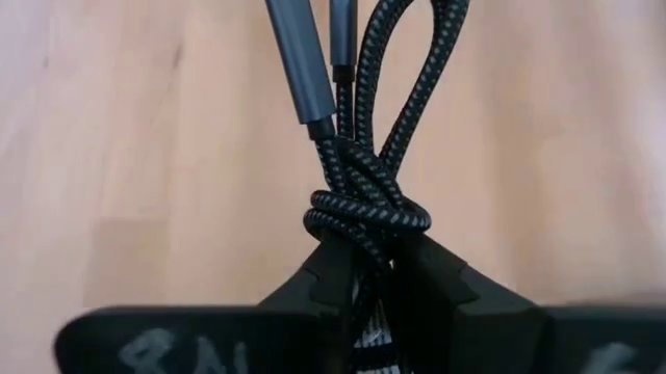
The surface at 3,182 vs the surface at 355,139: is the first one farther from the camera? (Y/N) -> Y.
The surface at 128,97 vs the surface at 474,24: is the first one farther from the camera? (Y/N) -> N.
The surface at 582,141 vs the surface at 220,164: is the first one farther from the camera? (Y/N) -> Y.
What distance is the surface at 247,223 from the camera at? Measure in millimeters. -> Approx. 223 millimeters.
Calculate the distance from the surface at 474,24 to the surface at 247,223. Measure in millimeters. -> Approx. 255 millimeters.
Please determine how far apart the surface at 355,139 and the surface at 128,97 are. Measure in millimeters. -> Approx. 206 millimeters.
